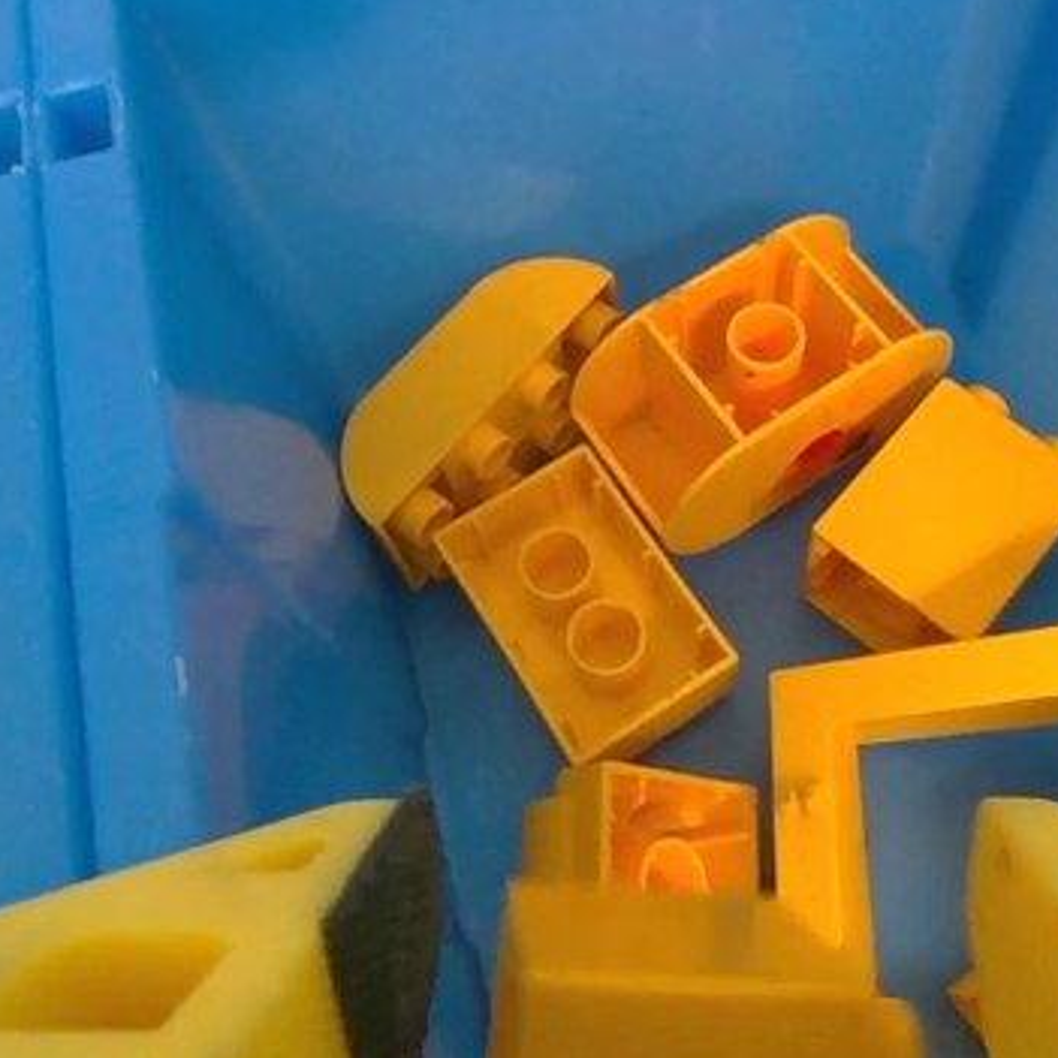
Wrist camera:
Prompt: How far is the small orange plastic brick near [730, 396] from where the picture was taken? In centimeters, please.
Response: Approximately 20.3 cm.

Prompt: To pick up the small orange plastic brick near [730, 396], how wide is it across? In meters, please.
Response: Approximately 0.058 m.

